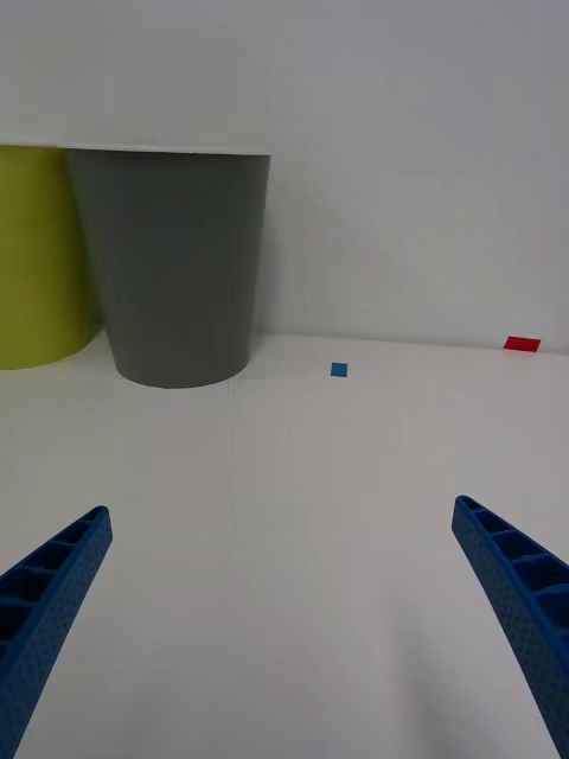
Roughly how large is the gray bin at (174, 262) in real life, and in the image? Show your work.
Actual span ≈ 22.4 cm
Edges: (161, 385), (169, 153)
Span in the image = sqrt((169 - 161)^2 + (385 - 153)^2) = 232 px
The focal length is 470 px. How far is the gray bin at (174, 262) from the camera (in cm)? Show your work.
Distance from the camera = focal length * actual span / span in the image = 470 * 22.4 / 232 = 45.4 cm
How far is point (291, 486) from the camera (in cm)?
35.8
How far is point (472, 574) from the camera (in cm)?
28.7
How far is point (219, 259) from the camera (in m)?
0.44
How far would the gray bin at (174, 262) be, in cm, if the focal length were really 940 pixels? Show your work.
Distance from the camera = focal length * actual span / span in the image = 940 * 22.4 / 232 = 90.8 cm
